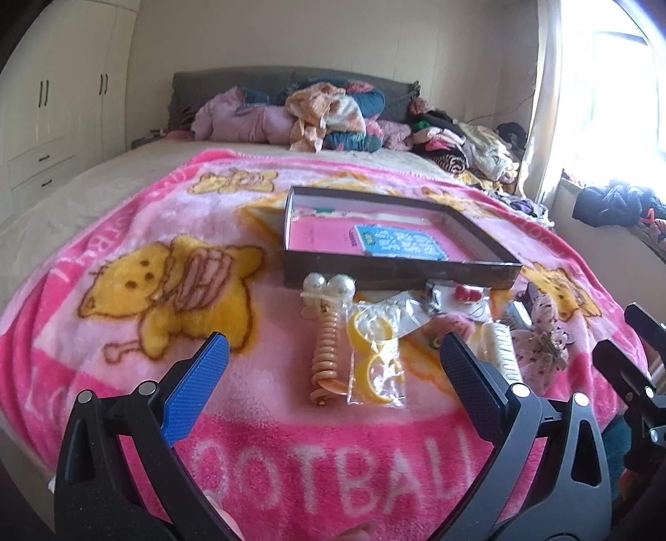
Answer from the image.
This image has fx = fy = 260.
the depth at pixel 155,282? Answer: About 22.4cm
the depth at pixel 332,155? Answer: About 107.9cm
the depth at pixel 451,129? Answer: About 158.1cm
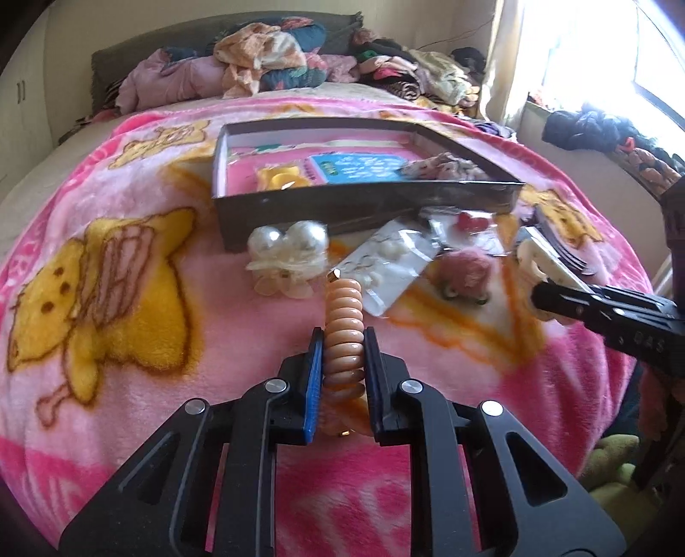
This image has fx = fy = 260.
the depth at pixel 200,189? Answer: About 22.2cm
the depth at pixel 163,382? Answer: About 9.8cm
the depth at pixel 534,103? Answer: About 122.6cm
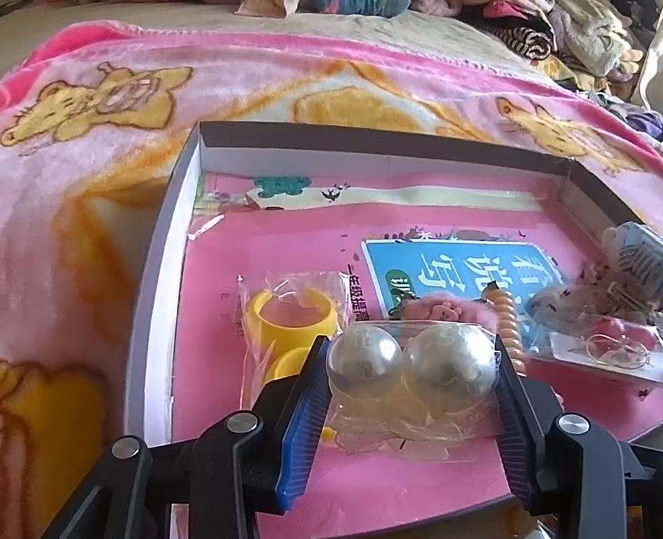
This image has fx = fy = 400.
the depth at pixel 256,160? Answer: About 25.2cm
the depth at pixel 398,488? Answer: About 12.5cm
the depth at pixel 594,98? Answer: About 123.2cm
